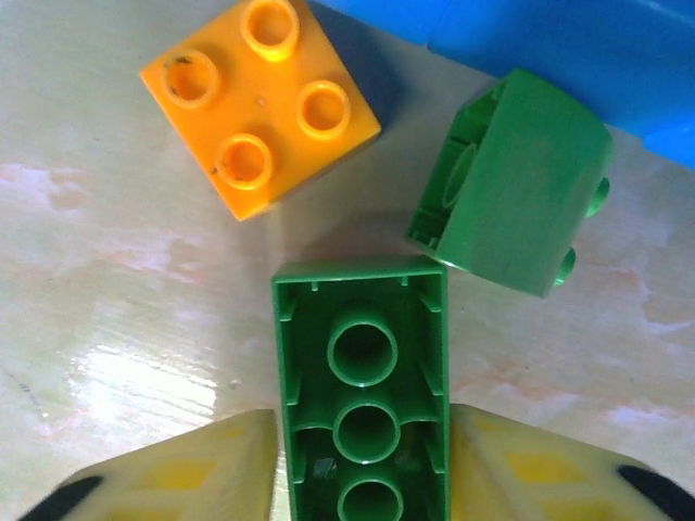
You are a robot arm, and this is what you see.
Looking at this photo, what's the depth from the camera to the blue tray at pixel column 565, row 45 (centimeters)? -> 5.5
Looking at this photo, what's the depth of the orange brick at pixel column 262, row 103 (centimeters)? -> 7.3
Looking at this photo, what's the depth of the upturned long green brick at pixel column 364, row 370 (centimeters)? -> 7.9
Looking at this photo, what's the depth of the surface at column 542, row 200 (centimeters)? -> 6.9
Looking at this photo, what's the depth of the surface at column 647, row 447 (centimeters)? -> 10.7
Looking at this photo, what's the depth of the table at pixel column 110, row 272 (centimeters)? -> 9.7
